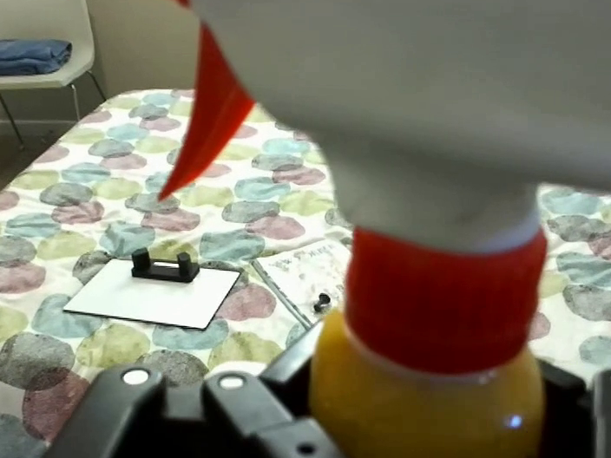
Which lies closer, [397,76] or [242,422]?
[397,76]

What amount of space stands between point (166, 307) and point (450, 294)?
1.126 meters

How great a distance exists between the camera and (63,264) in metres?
1.303

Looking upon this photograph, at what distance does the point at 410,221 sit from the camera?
9.1 cm

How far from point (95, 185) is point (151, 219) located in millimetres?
255

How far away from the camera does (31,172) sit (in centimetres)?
169.6

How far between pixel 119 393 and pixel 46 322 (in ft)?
3.691

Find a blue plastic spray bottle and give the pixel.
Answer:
[447,207]

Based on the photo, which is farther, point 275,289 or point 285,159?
point 285,159

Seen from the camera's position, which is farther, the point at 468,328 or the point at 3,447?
the point at 3,447

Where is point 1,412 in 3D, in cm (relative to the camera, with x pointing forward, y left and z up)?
(101.8, 50.7, -30.6)

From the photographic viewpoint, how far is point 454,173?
84 millimetres

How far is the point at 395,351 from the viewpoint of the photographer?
103 millimetres

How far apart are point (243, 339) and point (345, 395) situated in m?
0.995

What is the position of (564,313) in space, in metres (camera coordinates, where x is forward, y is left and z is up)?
(1.167, -0.464, -0.154)

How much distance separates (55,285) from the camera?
4.075 ft

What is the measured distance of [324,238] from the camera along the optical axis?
138.7cm

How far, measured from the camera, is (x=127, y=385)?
120 millimetres
